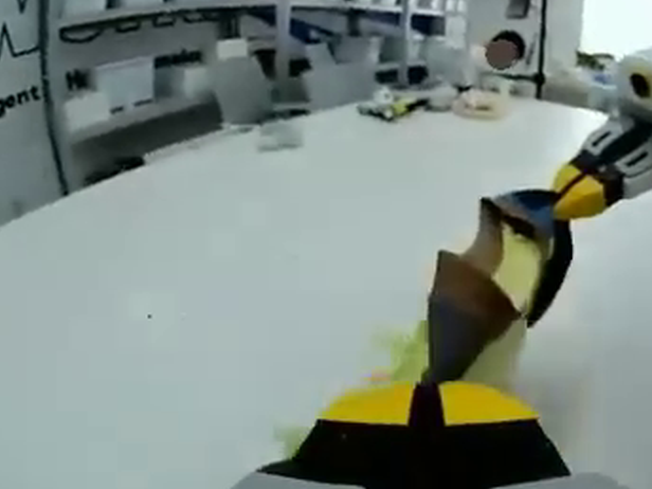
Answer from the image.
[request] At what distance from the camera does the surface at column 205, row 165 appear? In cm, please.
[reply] 97.9
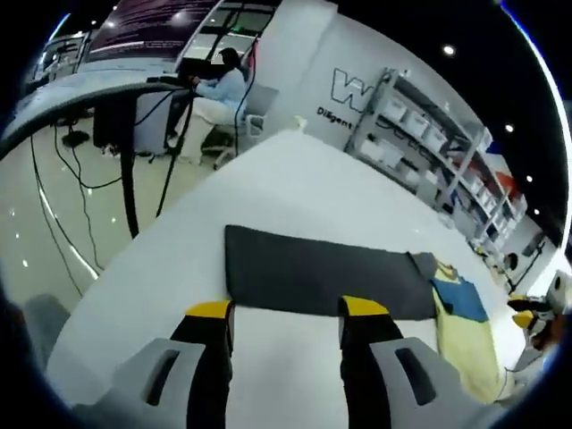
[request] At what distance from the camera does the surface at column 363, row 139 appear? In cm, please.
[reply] 189.6
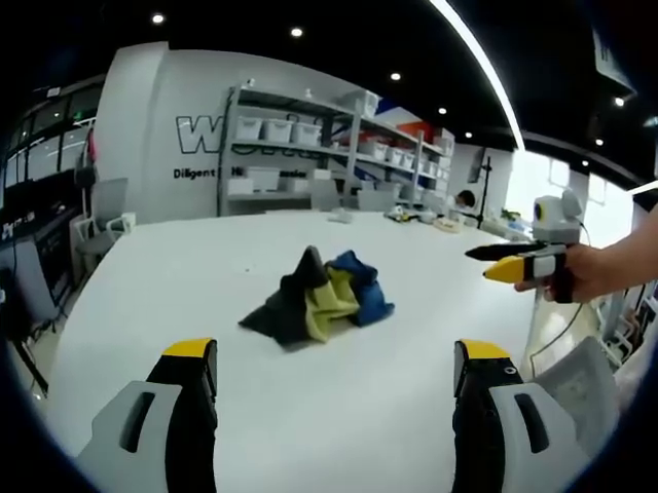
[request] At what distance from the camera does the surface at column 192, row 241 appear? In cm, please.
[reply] 63.3
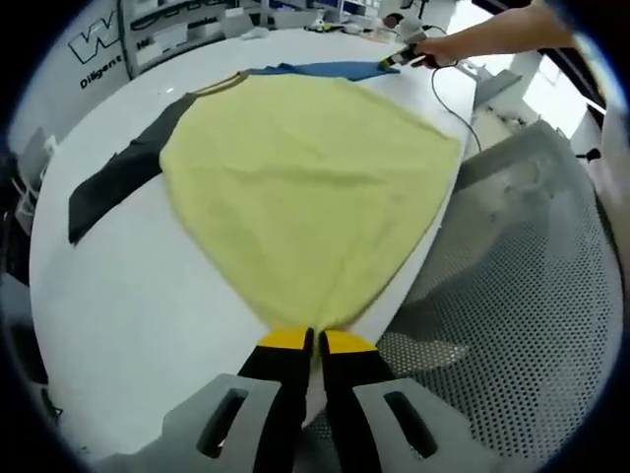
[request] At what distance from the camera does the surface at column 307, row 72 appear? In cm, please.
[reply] 32.8
